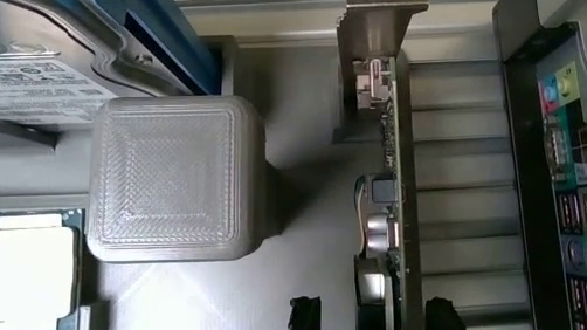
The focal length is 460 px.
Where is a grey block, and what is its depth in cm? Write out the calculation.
Pixel: (173, 178)
Opposite edges: (176, 97), (176, 261)
Span in pixels = 261 − 97 = 164 px
True span ≈ 2.8 cm
Distance = focal length × true span / span in pixels = 460 × 2.8 / 164 = 7.9 cm
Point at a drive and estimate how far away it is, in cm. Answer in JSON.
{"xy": [20, 52], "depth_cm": 11.9}
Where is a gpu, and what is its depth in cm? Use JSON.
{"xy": [391, 205], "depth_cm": 14.6}
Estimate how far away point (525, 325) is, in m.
0.210
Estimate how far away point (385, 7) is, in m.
0.106
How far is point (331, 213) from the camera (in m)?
0.215
